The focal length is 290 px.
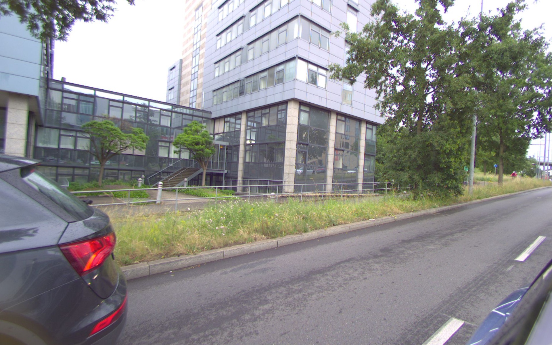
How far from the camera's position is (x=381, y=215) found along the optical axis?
858cm

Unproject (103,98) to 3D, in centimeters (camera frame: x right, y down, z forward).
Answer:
(-1673, -671, 2825)

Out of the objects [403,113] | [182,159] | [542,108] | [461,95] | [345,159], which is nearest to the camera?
[461,95]

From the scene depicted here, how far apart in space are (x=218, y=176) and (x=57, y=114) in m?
17.3

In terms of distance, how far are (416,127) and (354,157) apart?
50.6ft

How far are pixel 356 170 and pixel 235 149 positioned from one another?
15.9 metres

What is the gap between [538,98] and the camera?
864 inches

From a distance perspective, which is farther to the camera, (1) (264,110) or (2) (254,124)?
(2) (254,124)

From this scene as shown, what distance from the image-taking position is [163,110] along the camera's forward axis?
104 ft

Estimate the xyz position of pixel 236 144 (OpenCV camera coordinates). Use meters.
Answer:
(-3.85, -2.59, 30.87)

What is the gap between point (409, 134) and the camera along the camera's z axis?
1440cm

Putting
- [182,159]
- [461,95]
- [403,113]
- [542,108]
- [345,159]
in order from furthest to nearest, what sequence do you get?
1. [182,159]
2. [345,159]
3. [542,108]
4. [403,113]
5. [461,95]

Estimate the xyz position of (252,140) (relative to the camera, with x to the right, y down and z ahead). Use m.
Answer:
(-1.96, -2.84, 28.90)

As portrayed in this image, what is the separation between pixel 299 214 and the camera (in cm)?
749

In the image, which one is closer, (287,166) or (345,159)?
(287,166)

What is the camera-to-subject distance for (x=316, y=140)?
2603 cm

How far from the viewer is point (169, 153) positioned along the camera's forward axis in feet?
106

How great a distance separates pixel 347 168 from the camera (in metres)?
28.9

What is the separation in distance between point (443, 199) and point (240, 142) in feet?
70.7

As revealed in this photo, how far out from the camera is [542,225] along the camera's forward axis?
814cm

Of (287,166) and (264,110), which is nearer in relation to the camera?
(287,166)

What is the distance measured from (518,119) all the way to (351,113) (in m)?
12.6

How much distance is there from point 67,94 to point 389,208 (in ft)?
102
